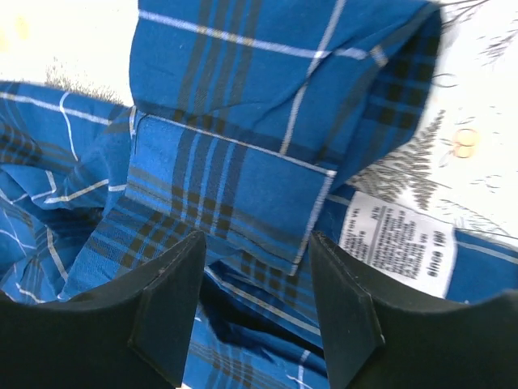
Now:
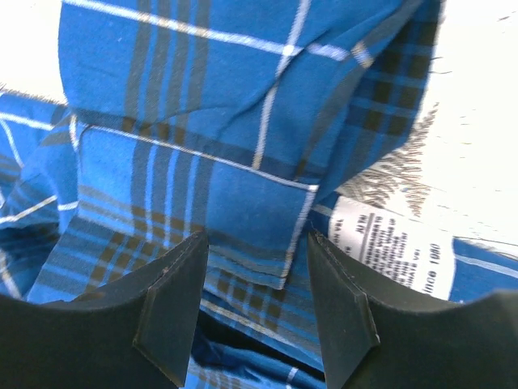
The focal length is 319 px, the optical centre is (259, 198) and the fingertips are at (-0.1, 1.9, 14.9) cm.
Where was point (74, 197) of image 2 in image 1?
[124, 180]
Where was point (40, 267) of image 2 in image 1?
[82, 244]
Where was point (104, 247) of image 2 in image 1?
[144, 223]
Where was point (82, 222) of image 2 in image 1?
[127, 201]
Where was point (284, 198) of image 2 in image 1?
[305, 180]
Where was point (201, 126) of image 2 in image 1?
[239, 119]
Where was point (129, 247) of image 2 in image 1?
[164, 225]
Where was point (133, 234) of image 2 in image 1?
[169, 213]
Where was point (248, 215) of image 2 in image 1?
[272, 196]
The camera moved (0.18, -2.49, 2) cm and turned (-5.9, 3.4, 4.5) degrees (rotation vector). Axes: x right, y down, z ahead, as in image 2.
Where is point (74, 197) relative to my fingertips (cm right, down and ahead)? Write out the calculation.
Same point in image 1: (124, 180)
Lens distortion: small
Corrected for the turn = (124, 180) rotated by (5.9, -3.4, -4.5) degrees = (97, 158)
Parallax in y = 158 - 197 = -39 px
Pixels from centre = 158 - 198 = -40 px
Depth = (focal length * move down - pixels from centre * move ahead) / parallax = (319 * (-2.49) - (-40) * 2) / (-39) = (-794.31 - (-80)) / (-39) = -714.31 / (-39) = 18.3 cm
Right of the camera = (x - centre x) * depth / focal length = (74 - 259) * 18.3 / 319 = -10.6 cm
Down from the camera = (y - centre y) * depth / focal length = (197 - 198) * 18.3 / 319 = -0.1 cm
From the fingertips = (right, down, depth) - fingertips = (-10.6, -0.1, 18.3) - (-0.1, 1.9, 14.9) = (-10.5, -2.0, 3.4) cm
Is that point where the fingertips would close? no
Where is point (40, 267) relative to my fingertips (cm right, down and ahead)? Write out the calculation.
Same point in image 1: (82, 244)
Lens distortion: small
Corrected for the turn = (82, 244) rotated by (5.9, -3.4, -4.5) degrees = (62, 227)
Parallax in y = 227 - 267 = -40 px
Pixels from centre = 227 - 198 = 29 px
Depth = (focal length * move down - pixels from centre * move ahead) / parallax = (319 * (-2.49) - 29 * 2) / (-40) = (-794.31 - 58) / (-40) = -852.31 / (-40) = 21.3 cm
Right of the camera ≈ -14.9 cm
Down from the camera ≈ 4.7 cm
From the fingertips = (right, down, depth) - fingertips = (-14.9, 4.7, 21.3) - (-0.1, 1.9, 14.9) = (-14.8, 2.8, 6.4) cm
Is that point where the fingertips would close? no
